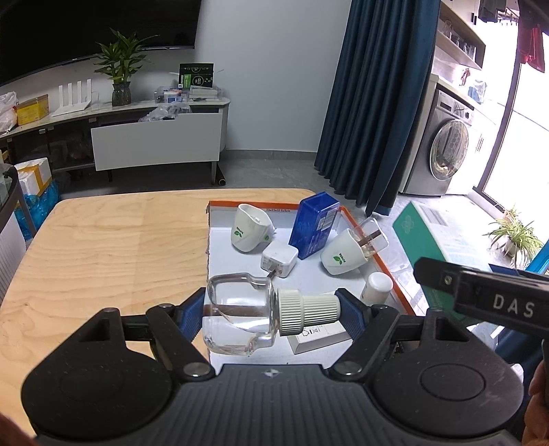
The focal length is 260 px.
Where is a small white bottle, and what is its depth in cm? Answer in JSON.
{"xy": [376, 286], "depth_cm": 27.3}
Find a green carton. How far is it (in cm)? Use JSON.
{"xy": [432, 225], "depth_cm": 15.9}
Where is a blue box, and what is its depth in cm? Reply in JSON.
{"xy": [313, 224], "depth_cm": 34.0}
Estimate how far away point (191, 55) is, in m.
1.149
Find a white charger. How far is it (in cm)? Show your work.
Position in the image: (279, 258)
Opposite edges: (263, 251), (294, 266)
Size in pixels = sqrt((294 - 263)**2 + (266 - 251)**2) = 34 px
Physical size ~ 4.5 cm
Distance from the camera = focal length * physical size / size in pixels = 260 * 4.5 / 34 = 34.4 cm
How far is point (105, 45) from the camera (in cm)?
76.7
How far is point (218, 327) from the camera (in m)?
0.123
